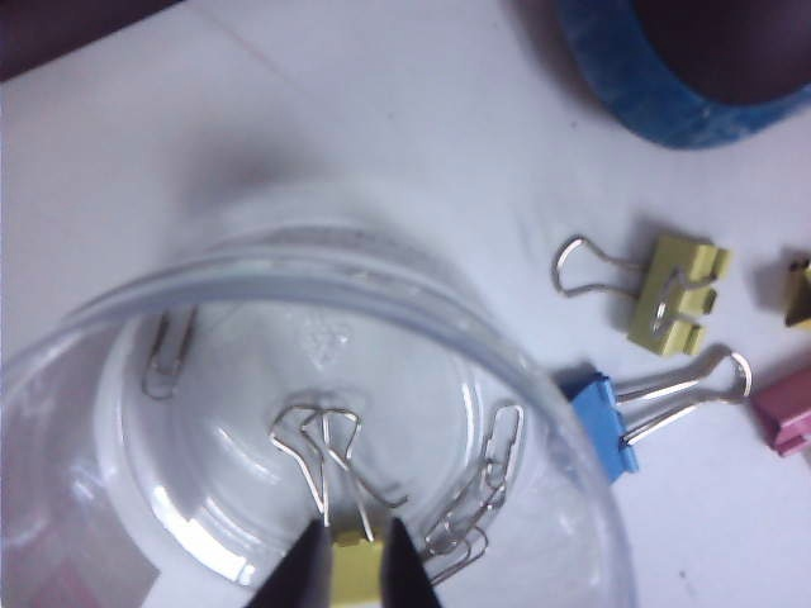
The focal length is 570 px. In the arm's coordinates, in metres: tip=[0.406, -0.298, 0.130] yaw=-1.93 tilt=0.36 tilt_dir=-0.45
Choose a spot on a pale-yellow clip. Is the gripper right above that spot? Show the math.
Pale-yellow clip: at (354, 570)
Spot straight below the gripper: (371, 438)
Error right in the image: about -0.003 m
Error up in the image: about -0.028 m
Image right, in the arm's axes = (cos(yaw), sin(yaw)) = (cos(-1.93), sin(-1.93)) = (-0.352, -0.936)
Image up, in the arm's axes = (-sin(yaw), cos(yaw)) = (0.936, -0.352)
Move = error right * image right + error up * image up = -0.003 * (-0.352, -0.936) + (-0.028) * (0.936, -0.352) = (-0.025, 0.013) m
New position = tip + move = (0.406, -0.298) + (-0.025, 0.013) = (0.381, -0.285) m
Distance to move = sqrt((-0.025)^2 + 0.013^2) = 0.028 m
Lined up (within 0.02 m)? 0.028 >= 0.02, so no
